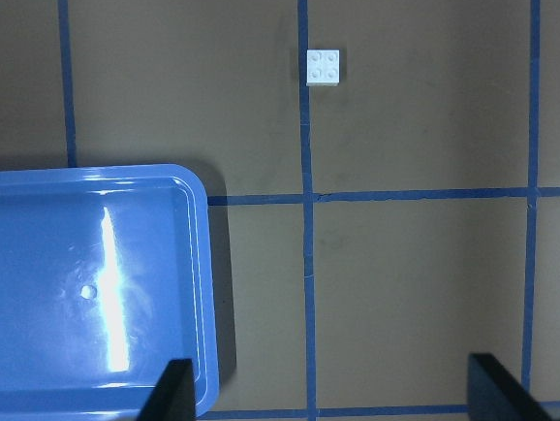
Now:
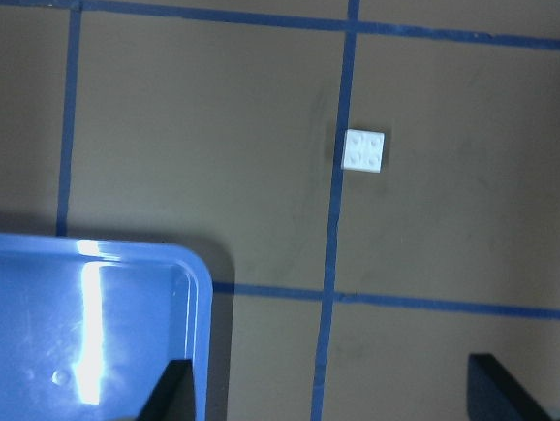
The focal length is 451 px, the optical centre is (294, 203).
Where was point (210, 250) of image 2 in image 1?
[202, 169]
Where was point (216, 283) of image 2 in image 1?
[211, 197]
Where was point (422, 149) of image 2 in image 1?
[375, 61]
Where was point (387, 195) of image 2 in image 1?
[348, 104]
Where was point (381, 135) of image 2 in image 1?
[336, 51]
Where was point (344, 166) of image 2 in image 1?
[308, 83]
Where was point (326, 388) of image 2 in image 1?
[315, 277]
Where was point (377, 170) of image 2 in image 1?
[336, 82]
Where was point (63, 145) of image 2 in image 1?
[65, 92]
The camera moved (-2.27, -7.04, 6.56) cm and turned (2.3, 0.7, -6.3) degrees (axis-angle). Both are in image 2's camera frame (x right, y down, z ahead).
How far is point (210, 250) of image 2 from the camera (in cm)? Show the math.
Same point in image 1: (202, 169)
Lens distortion: small
Corrected for the turn = (202, 169) rotated by (-2.3, -0.7, 6.3) degrees = (200, 177)
Parallax in y = 177 − 250 = -73 px
Pixels from centre = 177 − 203 = -26 px
Depth = (focal length × move down − pixels from centre × move ahead) ÷ parallax = (451 × (-7.04) − (-26) × 6.56) ÷ (-73) = (-3175.04 − (-170.56)) ÷ (-73) = -3004.48 ÷ (-73) = 41.2 cm
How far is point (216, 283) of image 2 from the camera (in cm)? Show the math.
Same point in image 1: (211, 197)
Lens distortion: small
Corrected for the turn = (211, 197) rotated by (-2.3, -0.7, 6.3) degrees = (205, 206)
Parallax in y = 206 − 283 = -77 px
Pixels from centre = 206 − 203 = 3 px
Depth = (focal length × move down − pixels from centre × move ahead) ÷ parallax = (451 × (-7.04) − 3 × 6.56) ÷ (-77) = (-3175.04 − 19.68) ÷ (-77) = -3194.72 ÷ (-77) = 41.5 cm
